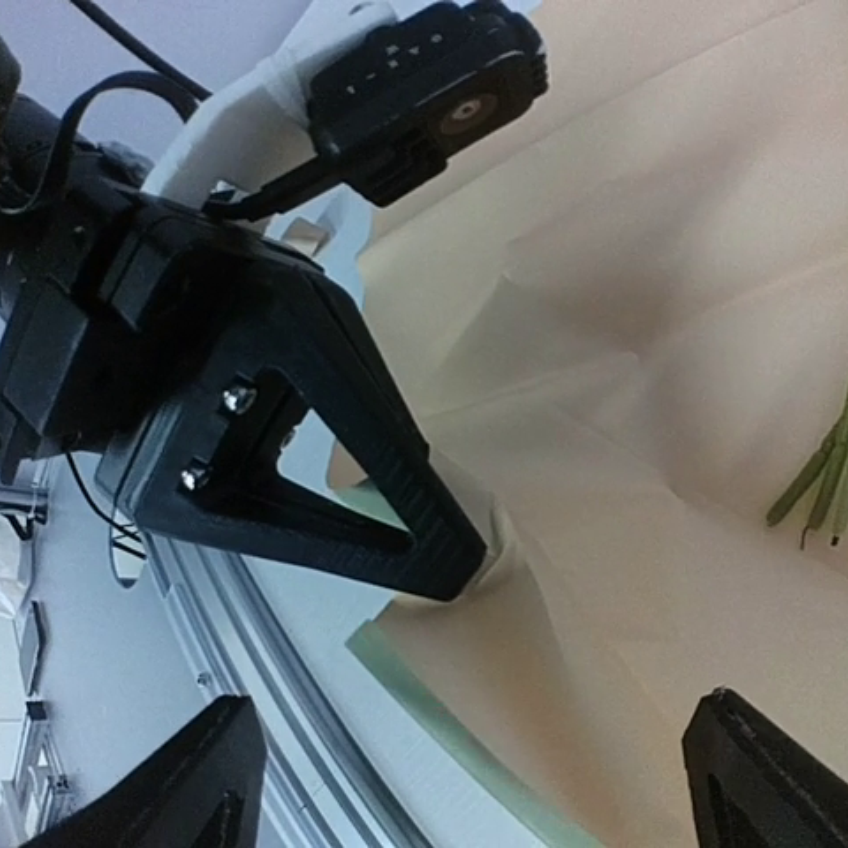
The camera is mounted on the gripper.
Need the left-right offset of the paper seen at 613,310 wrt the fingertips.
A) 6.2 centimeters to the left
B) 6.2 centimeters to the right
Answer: B) 6.2 centimeters to the right
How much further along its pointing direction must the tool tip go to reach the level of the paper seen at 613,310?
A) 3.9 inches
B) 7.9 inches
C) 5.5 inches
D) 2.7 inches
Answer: B) 7.9 inches
